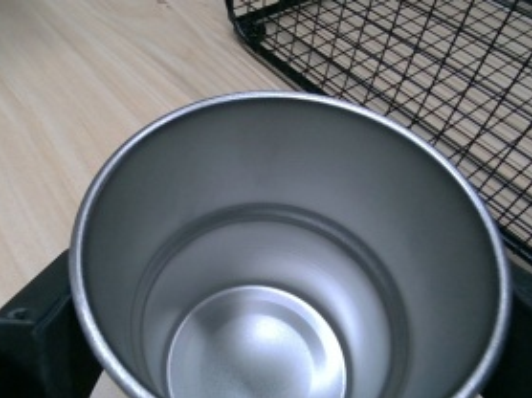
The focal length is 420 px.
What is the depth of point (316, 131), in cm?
8.9
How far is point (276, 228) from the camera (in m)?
0.11
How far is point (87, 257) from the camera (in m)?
0.07
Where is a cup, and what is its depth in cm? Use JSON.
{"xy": [289, 278], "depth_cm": 12.0}
